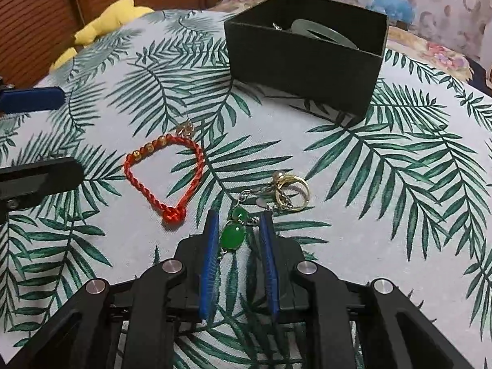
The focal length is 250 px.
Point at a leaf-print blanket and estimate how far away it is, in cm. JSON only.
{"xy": [431, 195], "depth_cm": 13.2}
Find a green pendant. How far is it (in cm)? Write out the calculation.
Position in the image: (232, 236)
Opposite edges: (228, 251), (235, 222)
Size in the image = √((235 − 228)² + (251 − 222)²) = 30 px
Actual size ≈ 1.6 cm
Distance = focal length × actual size / size in the image = 250 × 1.6 / 30 = 13.3 cm
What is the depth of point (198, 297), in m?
0.069
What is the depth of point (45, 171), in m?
0.088
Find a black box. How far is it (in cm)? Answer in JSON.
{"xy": [320, 70], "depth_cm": 17.3}
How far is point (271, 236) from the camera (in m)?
0.099
